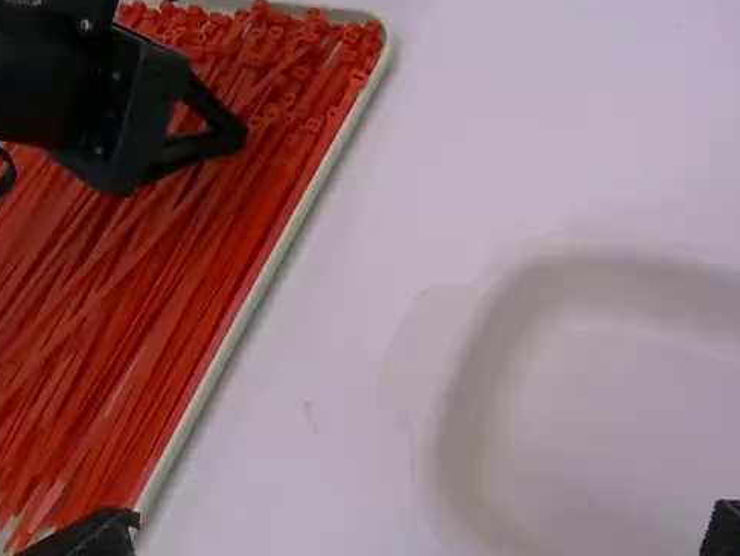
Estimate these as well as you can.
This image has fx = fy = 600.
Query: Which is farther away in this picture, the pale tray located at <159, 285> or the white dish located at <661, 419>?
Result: The pale tray.
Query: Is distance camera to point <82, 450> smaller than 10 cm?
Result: Nope.
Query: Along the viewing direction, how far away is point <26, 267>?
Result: Around 38.3 cm.
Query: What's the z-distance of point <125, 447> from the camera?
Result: Around 30.5 cm.
